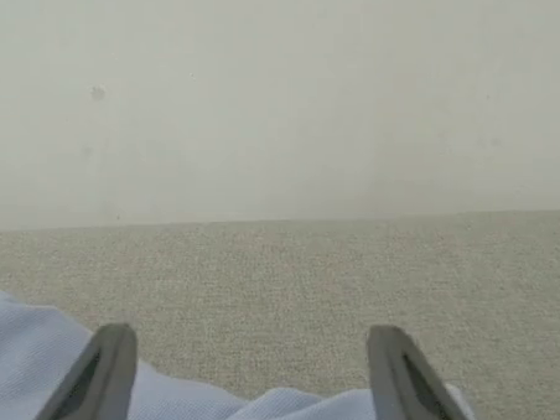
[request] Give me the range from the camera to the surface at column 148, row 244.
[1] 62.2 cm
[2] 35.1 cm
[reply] 2
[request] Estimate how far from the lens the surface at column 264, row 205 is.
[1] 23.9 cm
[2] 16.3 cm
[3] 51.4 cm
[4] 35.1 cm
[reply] 3
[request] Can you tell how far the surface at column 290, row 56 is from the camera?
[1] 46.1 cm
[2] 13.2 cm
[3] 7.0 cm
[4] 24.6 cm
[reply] 1
